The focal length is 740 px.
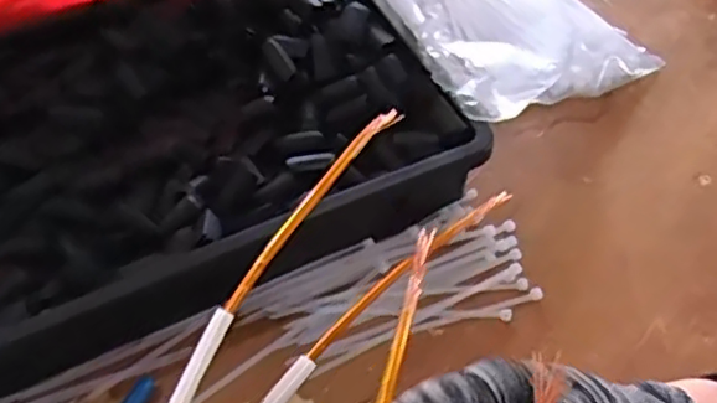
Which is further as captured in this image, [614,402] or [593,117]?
[593,117]

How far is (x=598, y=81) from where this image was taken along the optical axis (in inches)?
21.46

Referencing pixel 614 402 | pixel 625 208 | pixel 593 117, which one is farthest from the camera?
pixel 593 117

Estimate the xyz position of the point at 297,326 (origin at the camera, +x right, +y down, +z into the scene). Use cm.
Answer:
(-3.6, 7.6, 44.5)

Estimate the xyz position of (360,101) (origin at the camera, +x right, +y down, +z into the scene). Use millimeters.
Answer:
(3, -66, 511)

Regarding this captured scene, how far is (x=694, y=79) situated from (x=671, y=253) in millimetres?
171

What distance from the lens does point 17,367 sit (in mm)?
423

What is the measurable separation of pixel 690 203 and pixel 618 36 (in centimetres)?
14.9

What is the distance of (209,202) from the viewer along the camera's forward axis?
18.35 inches

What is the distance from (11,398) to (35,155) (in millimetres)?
152

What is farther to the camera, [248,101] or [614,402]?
[248,101]

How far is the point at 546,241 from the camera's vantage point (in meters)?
0.469

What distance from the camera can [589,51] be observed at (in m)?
0.551

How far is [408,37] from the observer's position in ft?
1.646

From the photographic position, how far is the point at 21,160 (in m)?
0.486

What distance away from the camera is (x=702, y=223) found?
0.476 meters

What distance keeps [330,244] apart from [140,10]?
0.704 ft

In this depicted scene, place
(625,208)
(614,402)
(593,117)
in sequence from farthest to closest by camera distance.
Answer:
(593,117), (625,208), (614,402)

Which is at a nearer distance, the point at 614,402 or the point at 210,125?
the point at 614,402

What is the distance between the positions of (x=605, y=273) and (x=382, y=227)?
0.144 metres

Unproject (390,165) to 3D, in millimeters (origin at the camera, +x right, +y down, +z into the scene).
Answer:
(22, -22, 485)

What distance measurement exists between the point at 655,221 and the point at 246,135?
27.5 centimetres

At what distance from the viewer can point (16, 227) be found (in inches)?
17.81
